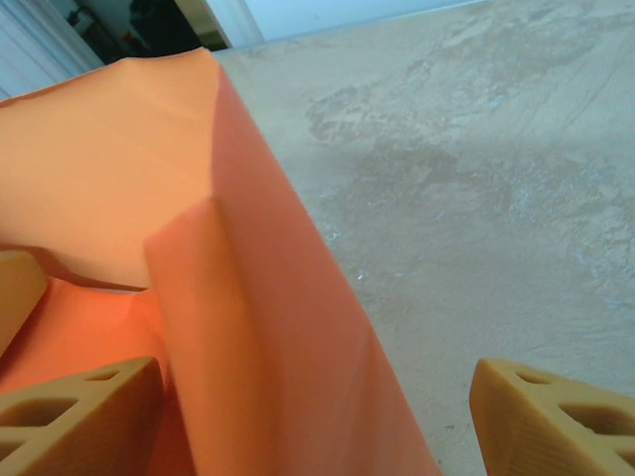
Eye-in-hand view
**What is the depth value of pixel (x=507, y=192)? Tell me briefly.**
The distance between the lens and pixel (x=507, y=192) is 26.8 centimetres.

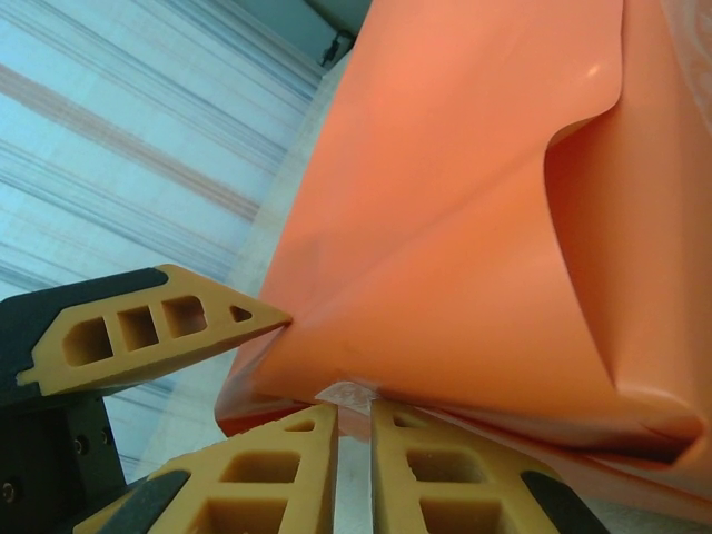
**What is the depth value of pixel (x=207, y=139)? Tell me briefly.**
The distance between the lens and pixel (x=207, y=139) is 66.4 centimetres.

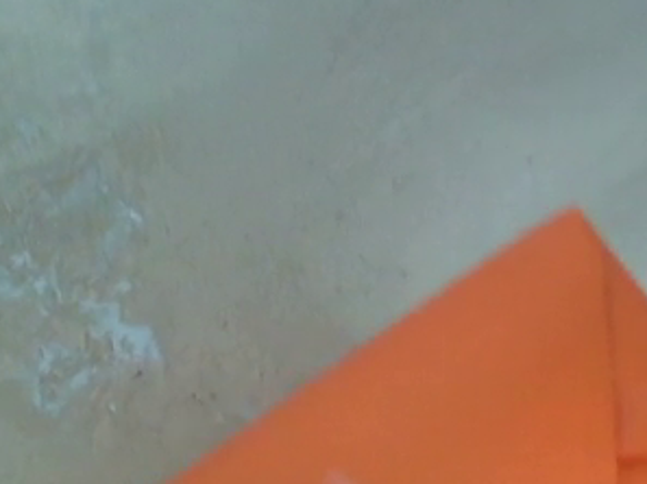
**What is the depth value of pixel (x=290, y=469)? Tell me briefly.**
The distance between the lens and pixel (x=290, y=469) is 13.7 centimetres.

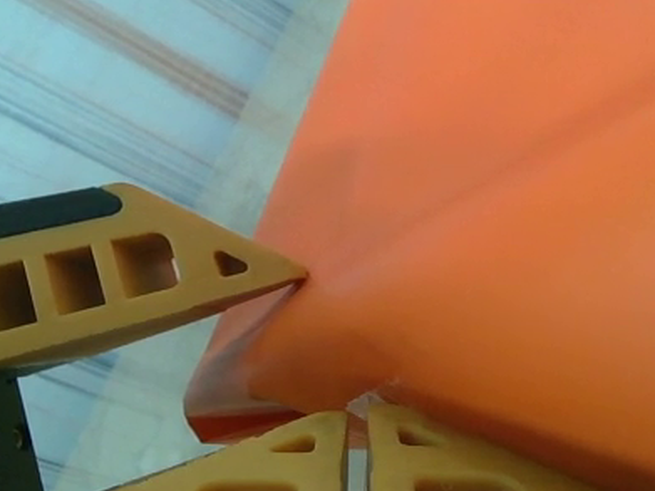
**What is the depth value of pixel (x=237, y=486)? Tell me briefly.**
The distance between the lens and pixel (x=237, y=486) is 7.4 centimetres.

